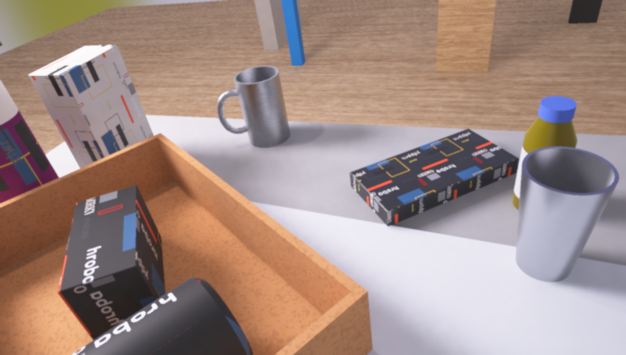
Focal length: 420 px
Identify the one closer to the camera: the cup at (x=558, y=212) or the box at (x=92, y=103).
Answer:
Of the cup at (x=558, y=212) and the box at (x=92, y=103), the lower depth value goes to the cup.
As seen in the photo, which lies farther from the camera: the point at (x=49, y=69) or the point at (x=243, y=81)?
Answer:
Ranking the point at (x=49, y=69) and the point at (x=243, y=81) by depth, the farther comes out as the point at (x=243, y=81).
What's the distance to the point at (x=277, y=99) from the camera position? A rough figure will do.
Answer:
In this image, the depth of the point at (x=277, y=99) is roughly 61 centimeters.
